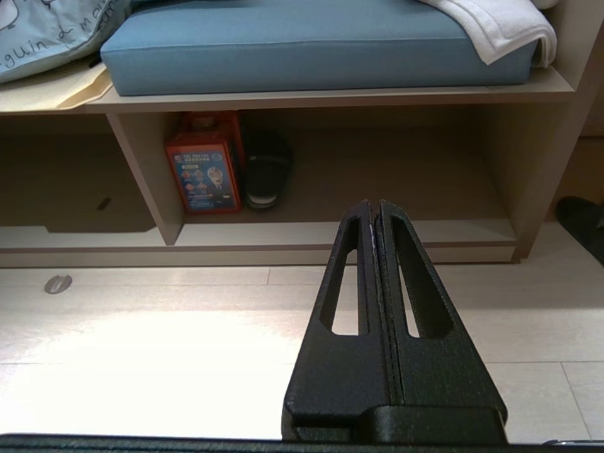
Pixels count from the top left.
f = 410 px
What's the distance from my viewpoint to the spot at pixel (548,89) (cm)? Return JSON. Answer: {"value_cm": 64.6}
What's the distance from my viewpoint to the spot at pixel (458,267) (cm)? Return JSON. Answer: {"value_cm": 92.7}
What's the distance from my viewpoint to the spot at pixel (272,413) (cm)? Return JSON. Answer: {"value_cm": 73.6}
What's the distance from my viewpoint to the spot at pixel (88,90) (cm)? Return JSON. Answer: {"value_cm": 73.1}
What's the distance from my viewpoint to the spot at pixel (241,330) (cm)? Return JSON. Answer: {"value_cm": 87.0}
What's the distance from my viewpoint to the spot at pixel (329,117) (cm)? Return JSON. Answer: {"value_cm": 122.0}
